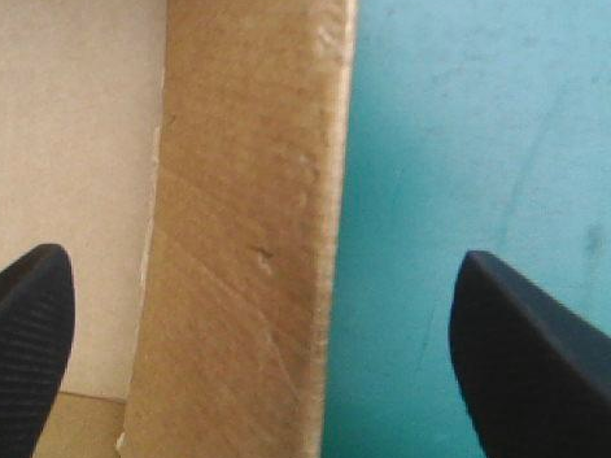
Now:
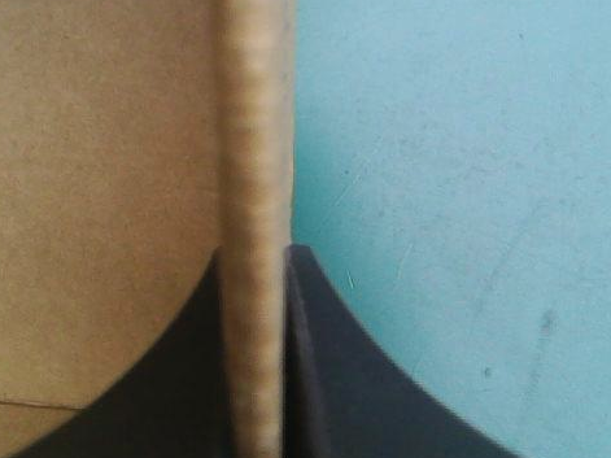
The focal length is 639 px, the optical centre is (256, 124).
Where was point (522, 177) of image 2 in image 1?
[535, 56]
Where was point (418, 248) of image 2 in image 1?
[411, 181]
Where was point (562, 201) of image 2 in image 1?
[594, 78]
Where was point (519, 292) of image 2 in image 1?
[552, 210]
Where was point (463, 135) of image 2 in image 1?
[447, 16]
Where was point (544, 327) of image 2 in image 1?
[590, 248]
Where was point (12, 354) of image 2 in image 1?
out of view
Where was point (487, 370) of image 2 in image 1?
hidden
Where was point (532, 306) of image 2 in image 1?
[572, 225]
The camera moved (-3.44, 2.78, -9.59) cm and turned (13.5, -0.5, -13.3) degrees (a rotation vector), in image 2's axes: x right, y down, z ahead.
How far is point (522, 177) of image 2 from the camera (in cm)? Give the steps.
Same point in image 1: (535, 56)
Lens distortion: small
Corrected for the turn = (535, 56) rotated by (-13.5, 0.5, 13.3) degrees = (536, 274)
Shift in y = 274 − 177 = 97 px
Pixels from centre = 274 − 124 = 150 px
Depth = (focal length × move down − pixels from centre × move ahead) ÷ shift = (639 × 2.78 − 150 × (-9.59)) ÷ 97 = (1776.42 − (-1438.5)) ÷ 97 = 3214.92 ÷ 97 = 33.1 cm
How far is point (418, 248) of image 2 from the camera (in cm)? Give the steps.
Same point in image 1: (411, 181)
Lens distortion: small
Corrected for the turn = (411, 181) rotated by (-13.5, 0.5, 13.3) degrees = (390, 376)
Shift in y = 376 − 248 = 128 px
Pixels from centre = 376 − 124 = 252 px
Depth = (focal length × move down − pixels from centre × move ahead) ÷ shift = (639 × 2.78 − 252 × (-9.59)) ÷ 128 = (1776.42 − (-2416.68)) ÷ 128 = 4193.1 ÷ 128 = 32.8 cm
